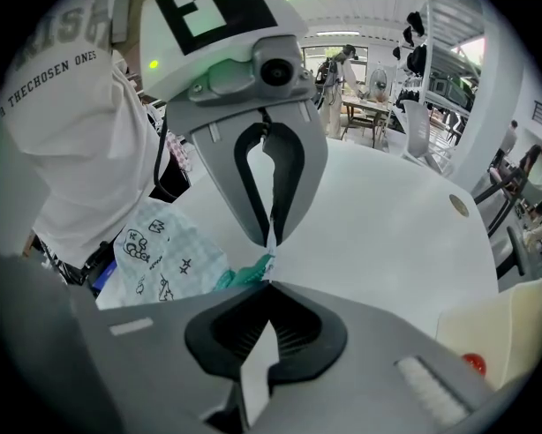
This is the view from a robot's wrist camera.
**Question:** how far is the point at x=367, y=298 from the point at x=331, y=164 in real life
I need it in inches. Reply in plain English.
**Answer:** Going straight from the point at x=331, y=164 to the point at x=367, y=298 covers 8.5 inches.

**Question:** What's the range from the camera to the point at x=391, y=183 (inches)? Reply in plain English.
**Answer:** From the lens, the point at x=391, y=183 is about 6.9 inches away.

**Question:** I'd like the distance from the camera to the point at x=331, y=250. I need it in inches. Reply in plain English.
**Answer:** The depth of the point at x=331, y=250 is 5.2 inches.

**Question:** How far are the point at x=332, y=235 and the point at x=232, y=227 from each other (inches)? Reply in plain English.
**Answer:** In the real scene, the point at x=332, y=235 and the point at x=232, y=227 are separated by 4.8 inches, point to point.

